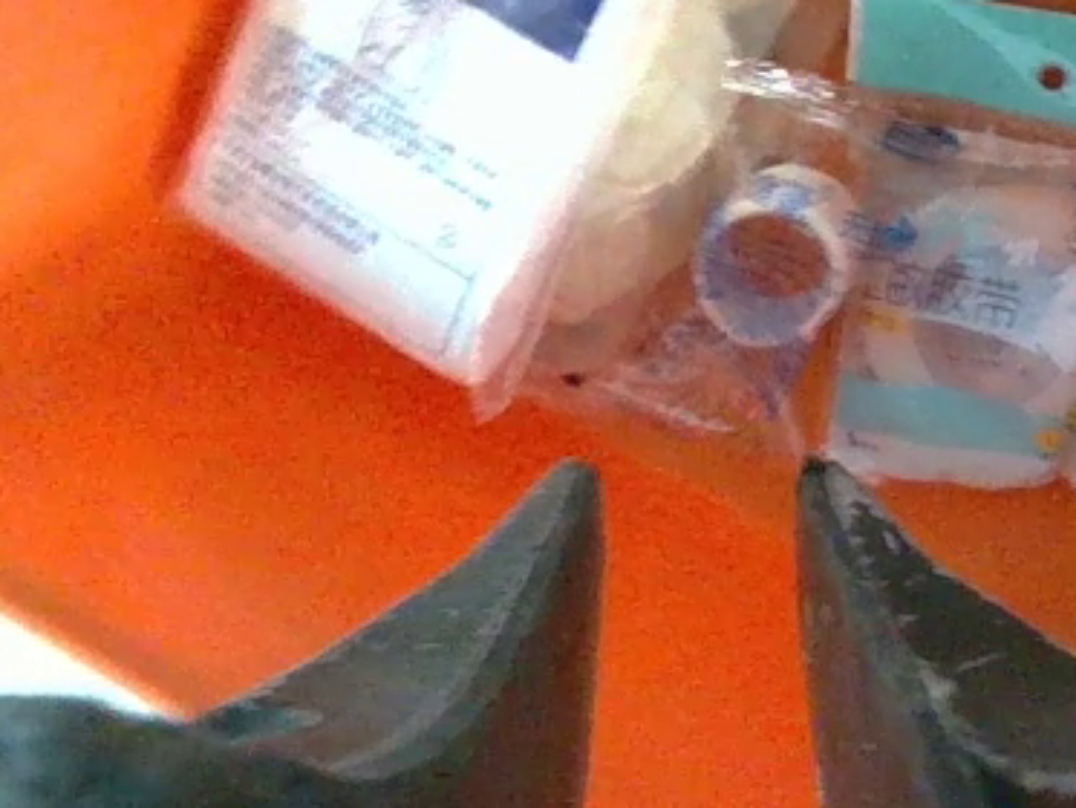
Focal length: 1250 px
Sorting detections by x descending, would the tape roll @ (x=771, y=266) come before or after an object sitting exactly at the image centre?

before

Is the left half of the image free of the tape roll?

yes

